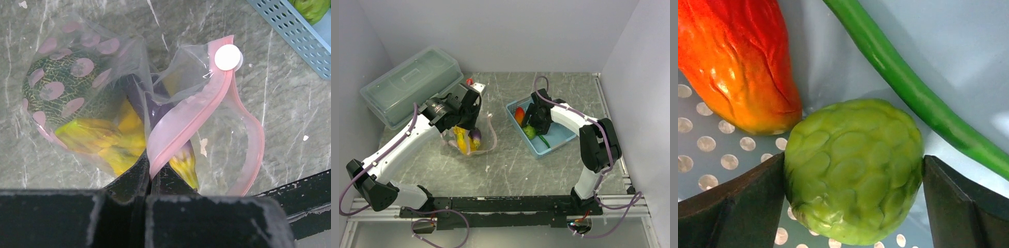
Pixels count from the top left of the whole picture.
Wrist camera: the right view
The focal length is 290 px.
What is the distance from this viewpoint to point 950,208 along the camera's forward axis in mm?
97

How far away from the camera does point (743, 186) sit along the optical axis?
0.100 m

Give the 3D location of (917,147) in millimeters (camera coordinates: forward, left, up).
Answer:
(138, -36, -11)

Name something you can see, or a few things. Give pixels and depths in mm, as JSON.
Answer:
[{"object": "small bright-green ball", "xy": [853, 191], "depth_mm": 120}, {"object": "long green pepper", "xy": [913, 91], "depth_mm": 142}]

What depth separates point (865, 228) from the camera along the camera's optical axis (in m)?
0.124

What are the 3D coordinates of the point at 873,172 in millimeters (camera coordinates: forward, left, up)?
(121, -13, -21)

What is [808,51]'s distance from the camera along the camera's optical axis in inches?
6.49

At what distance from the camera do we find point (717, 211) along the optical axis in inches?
3.23

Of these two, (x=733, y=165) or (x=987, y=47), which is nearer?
(x=987, y=47)

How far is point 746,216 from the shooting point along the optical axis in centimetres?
9.9

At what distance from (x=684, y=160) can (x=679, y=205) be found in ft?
0.214

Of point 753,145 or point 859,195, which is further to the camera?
point 753,145

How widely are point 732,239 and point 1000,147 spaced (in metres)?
0.141

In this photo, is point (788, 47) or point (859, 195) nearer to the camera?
point (859, 195)

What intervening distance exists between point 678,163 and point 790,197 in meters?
0.057

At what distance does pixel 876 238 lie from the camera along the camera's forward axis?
13.1 cm

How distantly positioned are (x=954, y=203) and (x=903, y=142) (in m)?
0.044

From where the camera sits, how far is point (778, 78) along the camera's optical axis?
0.487 feet
